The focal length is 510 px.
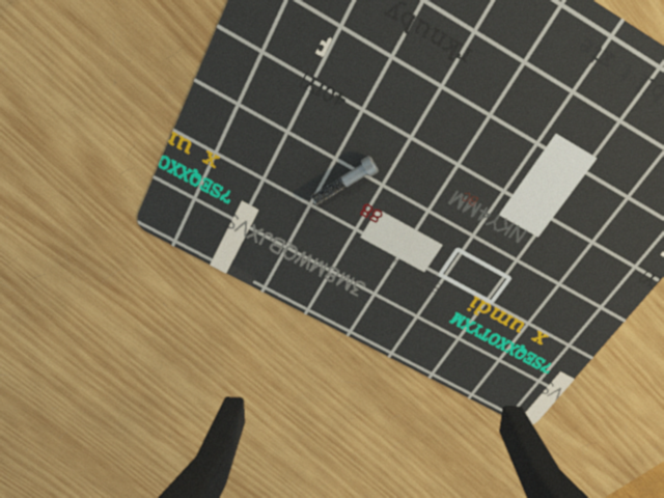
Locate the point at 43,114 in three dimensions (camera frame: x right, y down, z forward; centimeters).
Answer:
(-19.4, -9.0, 34.0)

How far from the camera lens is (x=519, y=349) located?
37.8 centimetres

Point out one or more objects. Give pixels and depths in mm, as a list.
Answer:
- bolt (346, 180): 332 mm

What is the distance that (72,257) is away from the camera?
37.6 centimetres

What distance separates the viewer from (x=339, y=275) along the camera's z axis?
36.6 centimetres

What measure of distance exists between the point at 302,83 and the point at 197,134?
0.078 m

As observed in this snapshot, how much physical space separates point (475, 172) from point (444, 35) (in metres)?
0.088

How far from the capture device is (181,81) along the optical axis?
12.90 inches

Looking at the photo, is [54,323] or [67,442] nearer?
[54,323]

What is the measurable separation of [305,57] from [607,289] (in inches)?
10.28

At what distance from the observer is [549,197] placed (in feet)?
1.109

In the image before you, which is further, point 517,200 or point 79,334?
point 79,334

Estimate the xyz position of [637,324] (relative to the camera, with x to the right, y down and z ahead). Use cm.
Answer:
(22.1, 5.4, 36.7)

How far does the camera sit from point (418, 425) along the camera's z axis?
40.9 cm

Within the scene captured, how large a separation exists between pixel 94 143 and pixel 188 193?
7.0cm

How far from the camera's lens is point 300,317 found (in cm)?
38.1

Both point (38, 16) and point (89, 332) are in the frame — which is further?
point (89, 332)

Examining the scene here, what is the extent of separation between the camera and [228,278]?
37.4 centimetres
